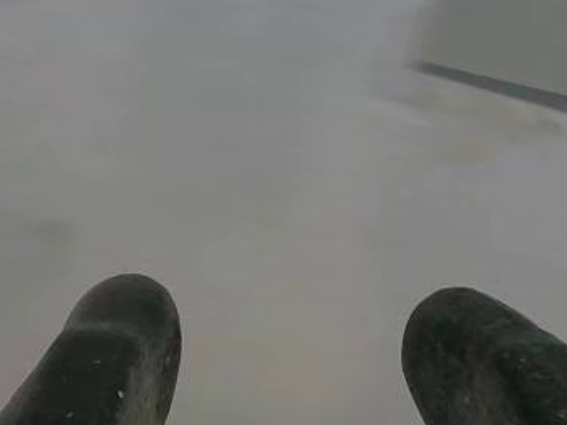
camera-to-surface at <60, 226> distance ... 0.425 meters
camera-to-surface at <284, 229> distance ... 0.434 meters
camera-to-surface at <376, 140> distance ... 0.410 meters
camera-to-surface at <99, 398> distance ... 0.063 meters
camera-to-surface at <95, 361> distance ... 0.069 meters
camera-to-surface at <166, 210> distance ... 0.424 meters
